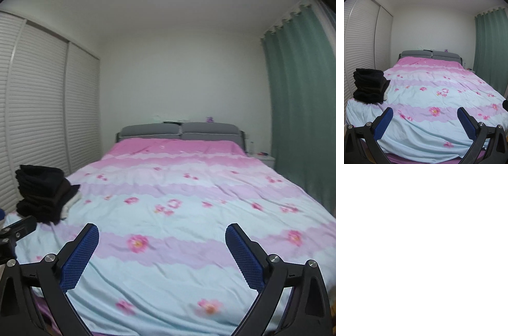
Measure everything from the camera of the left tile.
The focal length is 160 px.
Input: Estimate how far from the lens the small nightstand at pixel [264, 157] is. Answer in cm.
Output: Looks like 226.1cm.
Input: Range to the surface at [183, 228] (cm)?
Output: The depth is 55.7cm.
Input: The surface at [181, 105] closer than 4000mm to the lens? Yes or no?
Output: yes
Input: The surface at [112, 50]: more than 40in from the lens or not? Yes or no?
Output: yes
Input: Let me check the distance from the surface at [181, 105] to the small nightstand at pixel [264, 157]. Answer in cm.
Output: Straight line: 158.1cm.
